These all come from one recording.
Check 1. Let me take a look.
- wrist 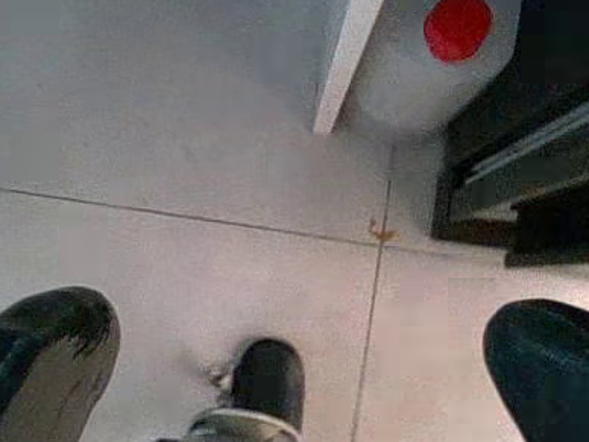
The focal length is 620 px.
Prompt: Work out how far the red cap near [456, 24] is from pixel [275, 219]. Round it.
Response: about 11 inches

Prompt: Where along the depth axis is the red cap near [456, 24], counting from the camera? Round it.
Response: about 17 inches

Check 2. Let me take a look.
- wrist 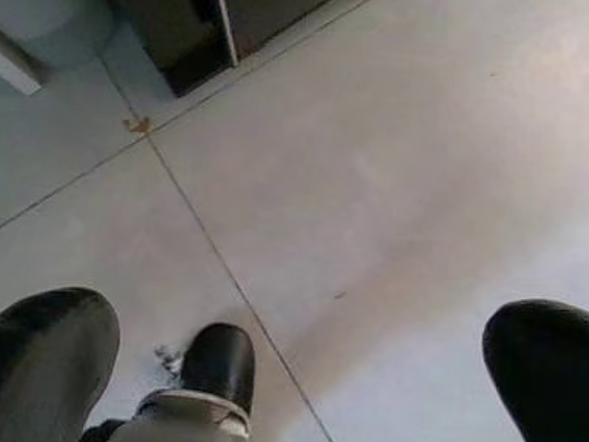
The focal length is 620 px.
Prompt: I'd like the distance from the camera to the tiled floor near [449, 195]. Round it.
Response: about 25 inches

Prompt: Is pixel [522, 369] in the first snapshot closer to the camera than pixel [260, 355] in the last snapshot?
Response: yes

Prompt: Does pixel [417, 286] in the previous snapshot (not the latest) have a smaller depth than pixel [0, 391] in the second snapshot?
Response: no

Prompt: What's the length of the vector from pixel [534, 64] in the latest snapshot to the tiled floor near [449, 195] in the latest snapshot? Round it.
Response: about 6 inches

